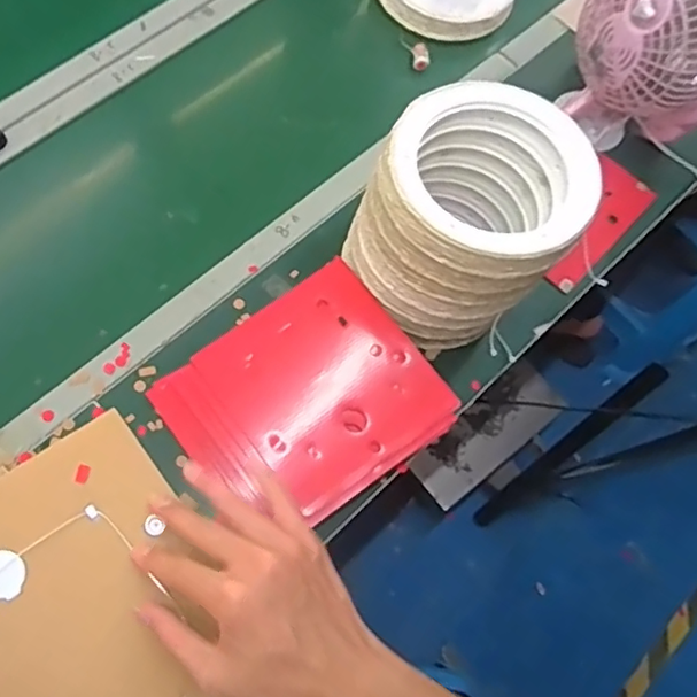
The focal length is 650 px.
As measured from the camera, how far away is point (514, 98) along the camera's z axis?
2.332 ft

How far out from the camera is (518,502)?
1514mm

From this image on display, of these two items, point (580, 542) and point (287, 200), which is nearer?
point (287, 200)

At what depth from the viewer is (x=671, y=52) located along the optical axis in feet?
2.892

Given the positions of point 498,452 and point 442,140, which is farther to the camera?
point 498,452

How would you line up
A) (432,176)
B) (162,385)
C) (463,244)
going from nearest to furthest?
(463,244)
(162,385)
(432,176)

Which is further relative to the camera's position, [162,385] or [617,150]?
[617,150]

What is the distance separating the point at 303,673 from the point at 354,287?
1.737 feet

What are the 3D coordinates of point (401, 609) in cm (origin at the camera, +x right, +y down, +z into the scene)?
(10.3, 56.7, 144.2)

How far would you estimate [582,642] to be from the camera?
1.493 m

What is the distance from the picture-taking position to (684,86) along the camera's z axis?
2.965 feet

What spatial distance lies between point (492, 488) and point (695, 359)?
72.3 cm

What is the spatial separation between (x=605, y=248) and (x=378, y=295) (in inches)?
14.49

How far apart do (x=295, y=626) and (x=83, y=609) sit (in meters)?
0.131

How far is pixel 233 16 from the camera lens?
99.1 centimetres

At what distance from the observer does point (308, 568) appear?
0.340m

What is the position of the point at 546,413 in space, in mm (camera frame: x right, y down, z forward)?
(422, 151, 1568)

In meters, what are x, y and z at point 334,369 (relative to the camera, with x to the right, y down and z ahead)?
(-0.022, 0.025, 0.768)

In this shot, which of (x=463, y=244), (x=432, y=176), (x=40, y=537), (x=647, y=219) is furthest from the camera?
(x=647, y=219)

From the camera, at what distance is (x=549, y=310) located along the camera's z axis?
3.041ft

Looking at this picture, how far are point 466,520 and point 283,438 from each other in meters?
0.889

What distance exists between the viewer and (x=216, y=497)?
381mm

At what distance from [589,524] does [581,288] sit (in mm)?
792
